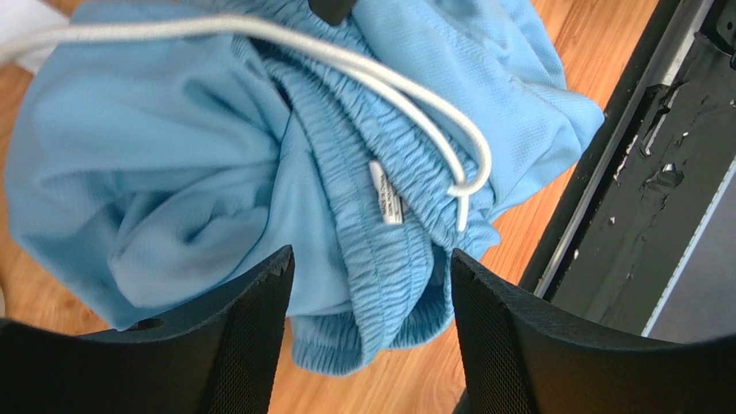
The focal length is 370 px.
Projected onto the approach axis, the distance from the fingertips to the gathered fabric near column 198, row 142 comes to 3 centimeters.
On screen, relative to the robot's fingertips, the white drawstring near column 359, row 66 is higher.
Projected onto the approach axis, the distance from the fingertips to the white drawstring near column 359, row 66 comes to 7 centimeters.
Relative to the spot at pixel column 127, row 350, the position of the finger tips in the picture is higher.
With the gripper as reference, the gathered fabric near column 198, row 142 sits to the left.
